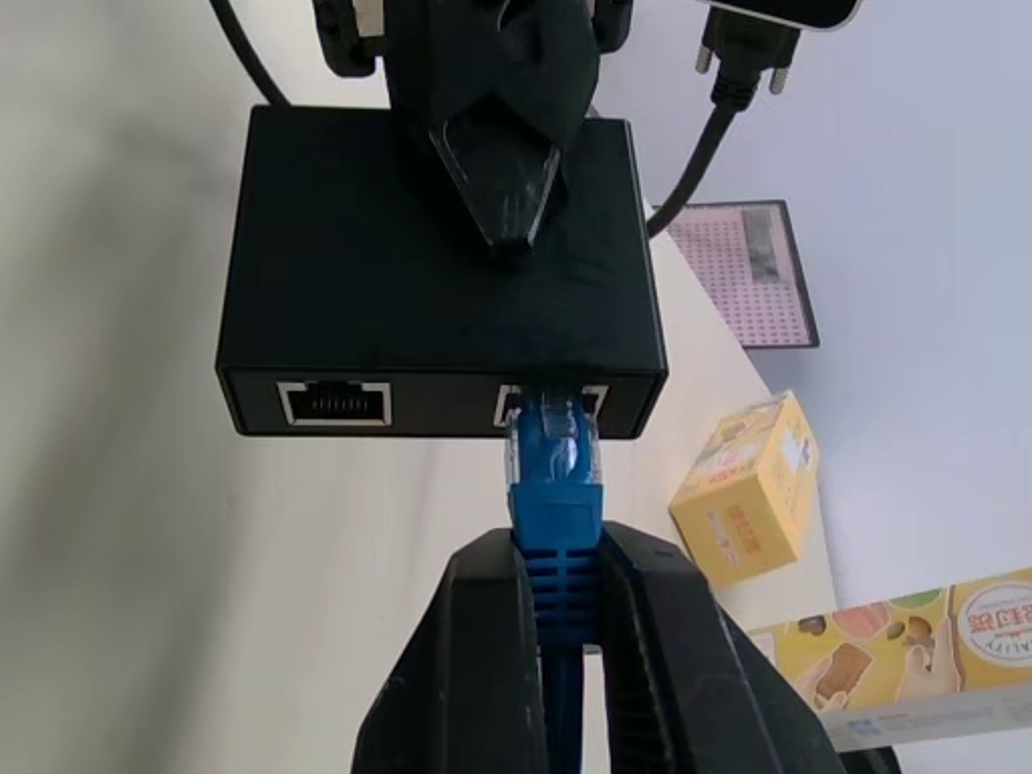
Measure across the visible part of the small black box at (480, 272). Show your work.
True size ≈ 5.7 cm
Opposite edges: (231, 270), (652, 275)
Size in the image = √((652 - 231)² + (275 - 270)²) = 421 px
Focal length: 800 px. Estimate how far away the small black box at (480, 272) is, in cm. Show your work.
Depth = focal length × true size / size in the image = 800 × 5.7 / 421 = 10.8 cm
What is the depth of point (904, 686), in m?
0.366
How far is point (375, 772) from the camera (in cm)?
6.3
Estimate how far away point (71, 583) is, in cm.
17.9
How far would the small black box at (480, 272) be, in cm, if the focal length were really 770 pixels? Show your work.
Depth = focal length × true size / size in the image = 770 × 5.7 / 421 = 10.4 cm
